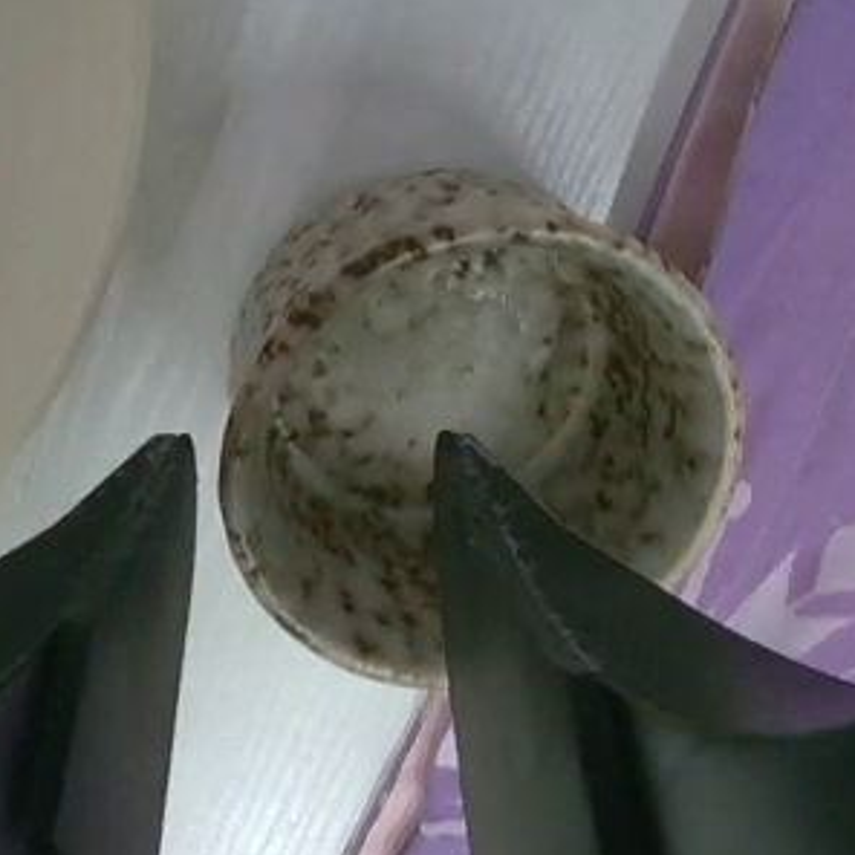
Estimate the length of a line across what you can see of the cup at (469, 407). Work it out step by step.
Real size ≈ 6.9 cm
Opposite edges: (222, 513), (706, 306)
Apparent size = sqrt((706 - 222)^2 + (513 - 306)^2) = 526 px
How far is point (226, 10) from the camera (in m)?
0.159
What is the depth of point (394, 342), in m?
0.179
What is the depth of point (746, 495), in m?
0.199
